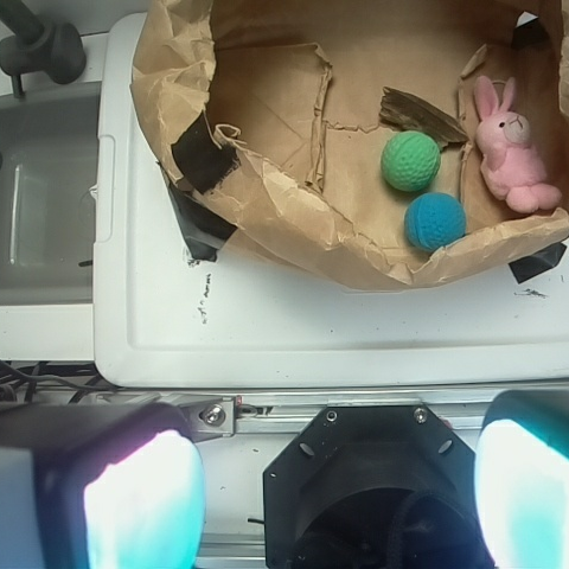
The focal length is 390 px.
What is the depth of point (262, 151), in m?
0.289
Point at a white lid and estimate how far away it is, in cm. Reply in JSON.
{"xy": [355, 332], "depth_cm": 28.3}
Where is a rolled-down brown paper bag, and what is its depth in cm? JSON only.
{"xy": [307, 231], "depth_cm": 16.8}
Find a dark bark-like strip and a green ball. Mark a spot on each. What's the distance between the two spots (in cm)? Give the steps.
Dark bark-like strip: at (422, 115), depth ≈ 27.4 cm
Green ball: at (411, 160), depth ≈ 25.3 cm
Offset in the image plane ≈ 4.2 cm
Depth offset = 27.4 - 25.3 = 2.1 cm
Straight-line distance = sqrt(offset in the image plane^2 + depth offset^2) = sqrt(4.2^2 + 2.1^2) = 4.7 cm
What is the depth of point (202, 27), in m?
0.195
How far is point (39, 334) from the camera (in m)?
0.297
